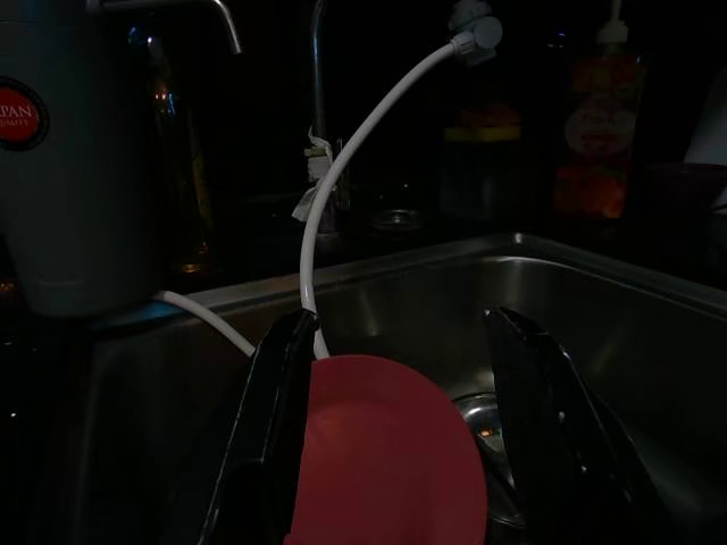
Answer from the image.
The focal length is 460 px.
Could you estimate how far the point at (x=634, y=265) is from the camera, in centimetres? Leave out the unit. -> 49.5
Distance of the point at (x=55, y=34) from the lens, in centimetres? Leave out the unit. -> 30.4
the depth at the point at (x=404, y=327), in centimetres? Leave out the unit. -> 52.2
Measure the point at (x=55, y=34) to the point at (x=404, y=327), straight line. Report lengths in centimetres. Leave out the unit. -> 39.5
